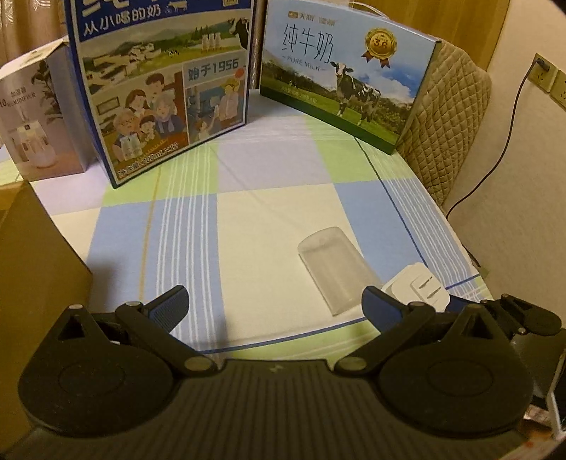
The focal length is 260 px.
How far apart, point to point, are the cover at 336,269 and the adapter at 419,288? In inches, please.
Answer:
roughly 3.3 in
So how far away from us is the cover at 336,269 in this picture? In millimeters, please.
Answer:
About 254 mm from the camera.
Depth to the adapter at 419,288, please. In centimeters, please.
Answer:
That's 21.1 cm.
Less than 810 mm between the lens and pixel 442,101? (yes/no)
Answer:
yes
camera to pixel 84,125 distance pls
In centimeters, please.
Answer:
26.6 cm.
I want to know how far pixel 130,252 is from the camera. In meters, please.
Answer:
I'd say 0.238 m.
